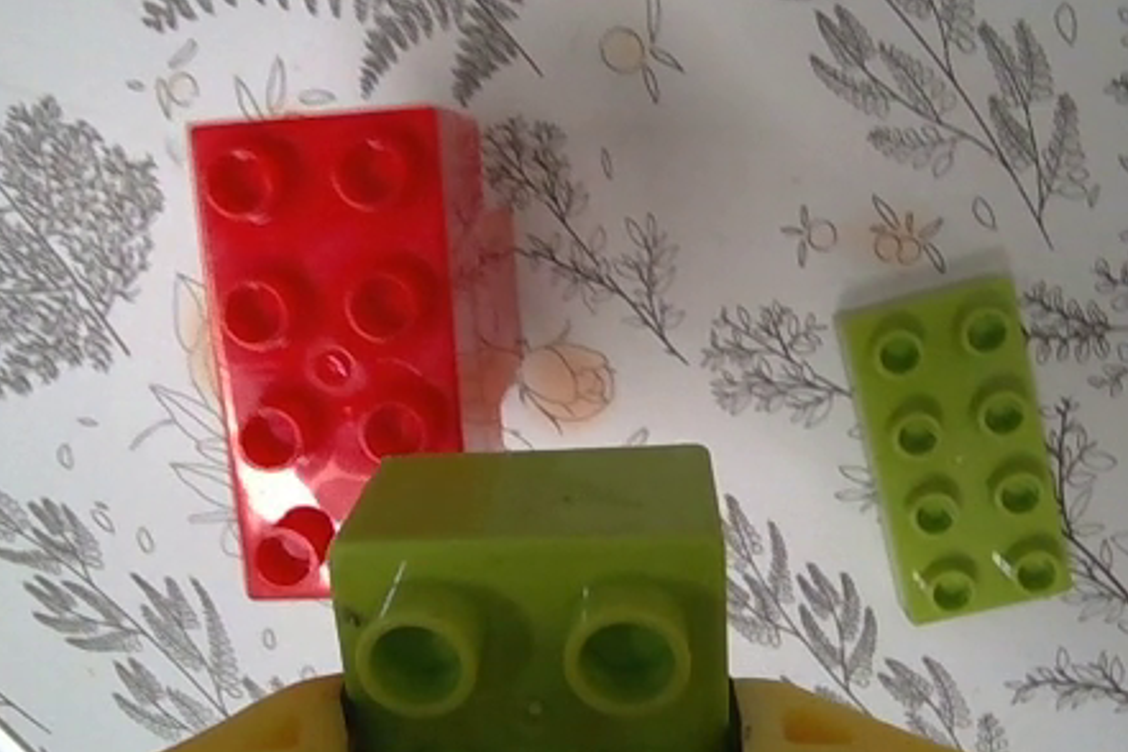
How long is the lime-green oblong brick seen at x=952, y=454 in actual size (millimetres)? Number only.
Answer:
64
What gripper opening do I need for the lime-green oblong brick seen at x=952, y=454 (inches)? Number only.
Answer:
1.3
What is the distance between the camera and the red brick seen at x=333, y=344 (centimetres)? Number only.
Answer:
13.0
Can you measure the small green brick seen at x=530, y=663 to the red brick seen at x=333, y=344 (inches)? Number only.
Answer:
2.4
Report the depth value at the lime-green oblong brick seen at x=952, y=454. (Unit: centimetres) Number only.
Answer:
18.9
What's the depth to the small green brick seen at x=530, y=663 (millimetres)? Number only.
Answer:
82
